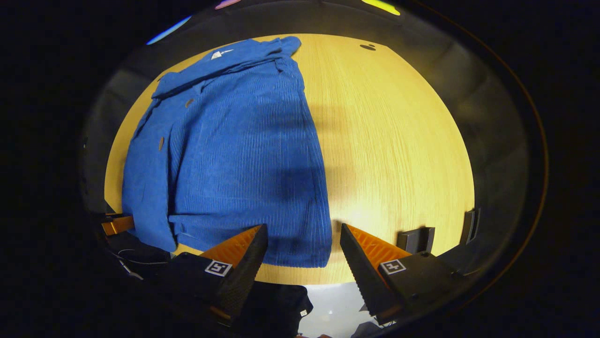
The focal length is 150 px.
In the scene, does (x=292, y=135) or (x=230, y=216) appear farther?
(x=292, y=135)

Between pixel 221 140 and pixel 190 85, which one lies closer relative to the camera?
pixel 221 140

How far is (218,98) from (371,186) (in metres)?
0.25

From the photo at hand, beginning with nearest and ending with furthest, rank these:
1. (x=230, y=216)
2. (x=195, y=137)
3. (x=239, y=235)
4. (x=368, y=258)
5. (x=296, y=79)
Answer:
(x=368, y=258) < (x=239, y=235) < (x=230, y=216) < (x=195, y=137) < (x=296, y=79)

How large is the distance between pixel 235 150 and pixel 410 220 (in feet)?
0.77

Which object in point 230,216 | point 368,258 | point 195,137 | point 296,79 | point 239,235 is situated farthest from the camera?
point 296,79

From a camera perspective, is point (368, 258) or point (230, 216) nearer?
point (368, 258)

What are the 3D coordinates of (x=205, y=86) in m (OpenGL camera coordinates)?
(-0.190, 0.194, -0.206)

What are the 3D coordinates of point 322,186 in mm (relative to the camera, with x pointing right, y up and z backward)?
(22, -16, -152)

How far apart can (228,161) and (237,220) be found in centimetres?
7.5

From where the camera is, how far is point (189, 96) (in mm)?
201

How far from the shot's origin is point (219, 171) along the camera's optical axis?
0.507ft

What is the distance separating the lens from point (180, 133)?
149 mm

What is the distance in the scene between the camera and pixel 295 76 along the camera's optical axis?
0.19m

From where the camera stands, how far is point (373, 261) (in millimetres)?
76

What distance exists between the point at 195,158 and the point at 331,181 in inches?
6.72

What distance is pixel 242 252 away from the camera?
0.09 meters

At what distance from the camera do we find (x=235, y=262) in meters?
0.08

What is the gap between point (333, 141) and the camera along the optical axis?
0.17 meters

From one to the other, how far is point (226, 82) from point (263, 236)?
25.9 centimetres

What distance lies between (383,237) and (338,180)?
9.6cm

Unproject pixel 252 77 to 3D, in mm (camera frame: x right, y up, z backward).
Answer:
(-81, 183, -196)

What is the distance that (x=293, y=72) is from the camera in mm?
199
